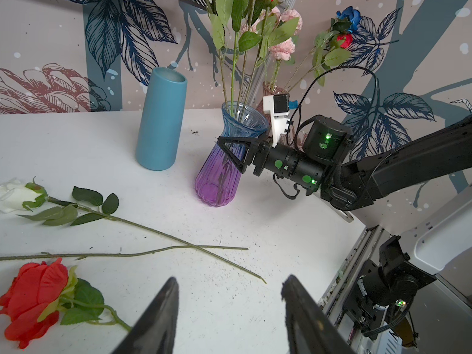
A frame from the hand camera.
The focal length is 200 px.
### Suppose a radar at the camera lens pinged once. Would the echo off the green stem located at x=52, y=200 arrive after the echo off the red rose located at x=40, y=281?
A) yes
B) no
A) yes

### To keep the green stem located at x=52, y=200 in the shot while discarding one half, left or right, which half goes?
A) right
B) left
A) right

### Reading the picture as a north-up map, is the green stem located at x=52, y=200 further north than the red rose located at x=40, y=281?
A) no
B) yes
B) yes

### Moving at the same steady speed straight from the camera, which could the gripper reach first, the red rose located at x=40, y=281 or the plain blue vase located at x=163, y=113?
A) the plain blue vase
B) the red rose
B) the red rose

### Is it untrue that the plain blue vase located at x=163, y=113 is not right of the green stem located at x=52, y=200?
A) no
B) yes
B) yes

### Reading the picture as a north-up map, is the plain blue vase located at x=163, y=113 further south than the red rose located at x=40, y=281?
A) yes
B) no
B) no

